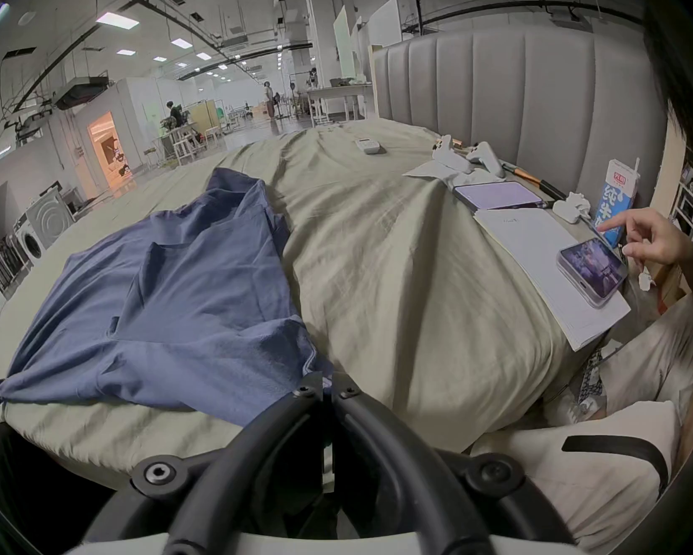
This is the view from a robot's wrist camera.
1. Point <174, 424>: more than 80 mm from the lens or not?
Yes
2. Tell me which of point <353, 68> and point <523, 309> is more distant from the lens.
Point <353, 68>
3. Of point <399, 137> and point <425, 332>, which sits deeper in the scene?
Point <399, 137>
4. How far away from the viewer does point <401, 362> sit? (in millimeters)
155 mm
